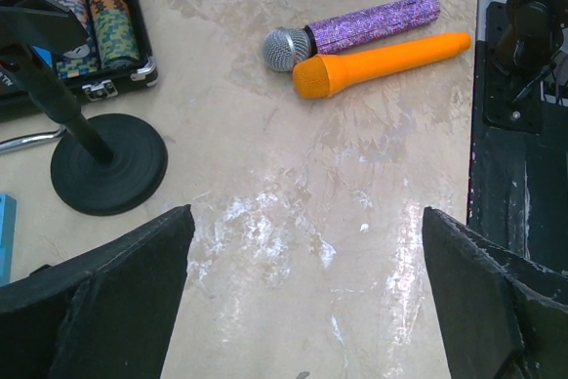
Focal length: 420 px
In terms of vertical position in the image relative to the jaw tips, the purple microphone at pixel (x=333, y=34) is further up.
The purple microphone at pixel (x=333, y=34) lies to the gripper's right.
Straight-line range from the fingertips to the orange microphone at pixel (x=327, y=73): 12.8 inches.
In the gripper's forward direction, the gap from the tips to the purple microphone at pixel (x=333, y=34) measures 13.5 inches.
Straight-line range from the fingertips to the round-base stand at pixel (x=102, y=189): 13.1 inches.
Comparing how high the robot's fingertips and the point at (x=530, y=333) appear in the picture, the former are higher.
